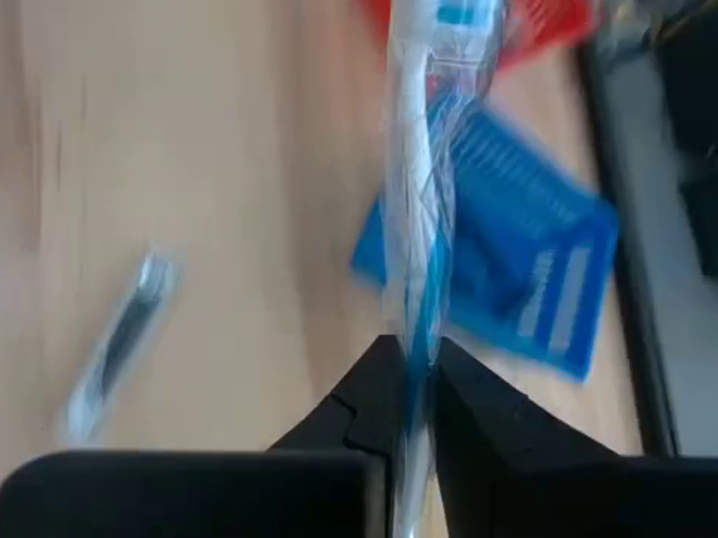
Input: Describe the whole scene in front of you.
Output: A shiny, clear plastic item with blue parts is close to the camera, above a light wooden surface. Behind it are a flat blue item with pale markings, something red near the top, and a grey and black object along the right side. A small, slim item with a dark middle lies on the left, and much of the view is blurry.
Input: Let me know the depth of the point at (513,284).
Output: 32.2 cm.
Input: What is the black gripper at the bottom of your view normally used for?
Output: Grasping and holding objects
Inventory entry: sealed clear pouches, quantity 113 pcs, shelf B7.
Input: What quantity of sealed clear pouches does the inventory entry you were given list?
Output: 113 pcs
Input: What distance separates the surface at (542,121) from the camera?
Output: 37.5 cm.
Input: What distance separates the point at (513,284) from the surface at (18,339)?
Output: 27.1 cm.
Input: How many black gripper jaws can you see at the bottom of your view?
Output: Two
